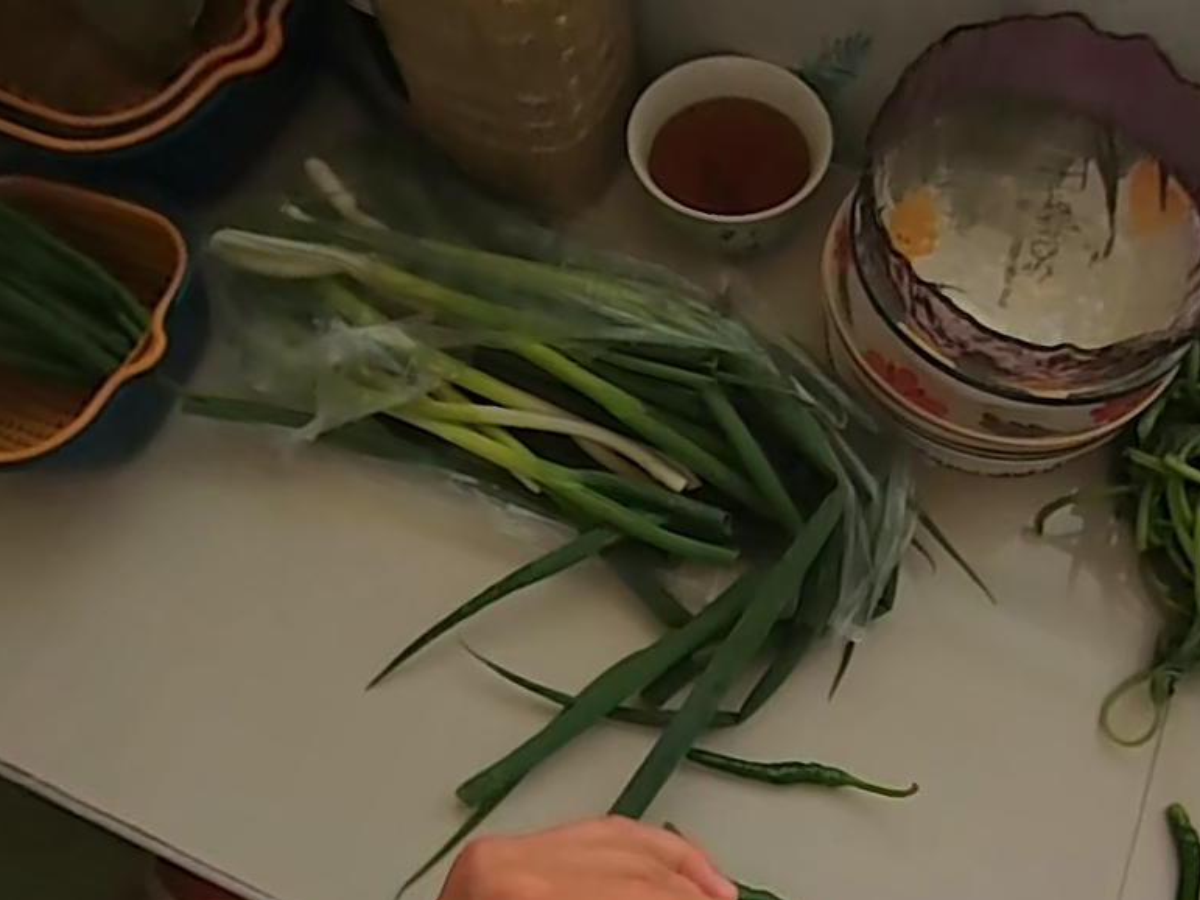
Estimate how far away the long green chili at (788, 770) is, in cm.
48.3
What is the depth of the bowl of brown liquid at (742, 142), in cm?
57.6
